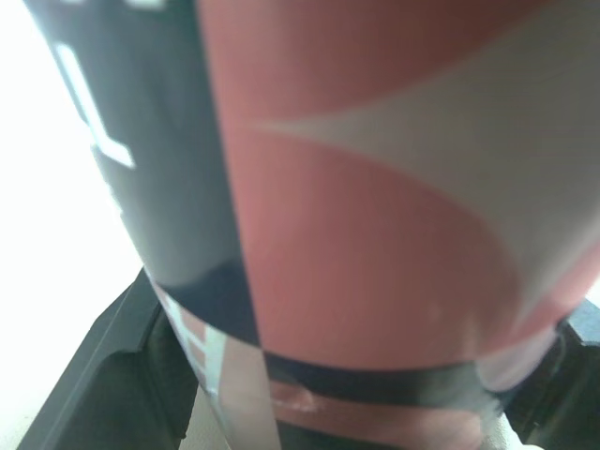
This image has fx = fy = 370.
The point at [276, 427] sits 60 mm from the camera.
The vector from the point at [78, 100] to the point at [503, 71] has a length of 49 mm.
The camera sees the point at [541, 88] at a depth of 36 mm.
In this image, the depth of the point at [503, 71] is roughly 35 mm.
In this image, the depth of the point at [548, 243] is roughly 45 mm.
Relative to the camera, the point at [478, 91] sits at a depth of 35 mm.
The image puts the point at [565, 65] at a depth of 35 mm.
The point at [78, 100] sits 46 mm from the camera.
